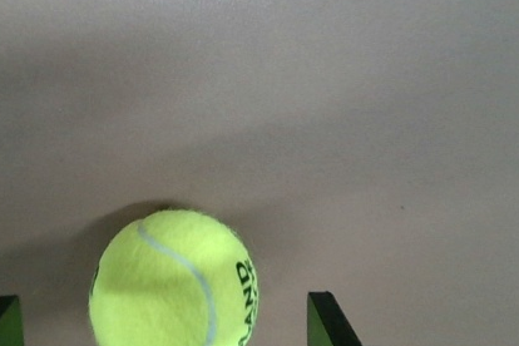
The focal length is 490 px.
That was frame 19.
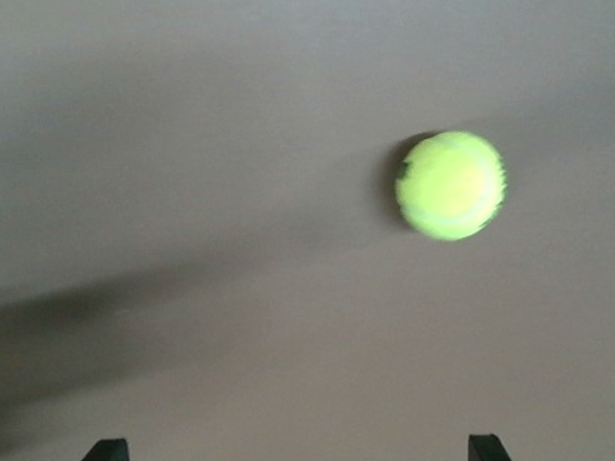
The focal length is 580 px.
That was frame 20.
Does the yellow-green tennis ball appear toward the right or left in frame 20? Right.
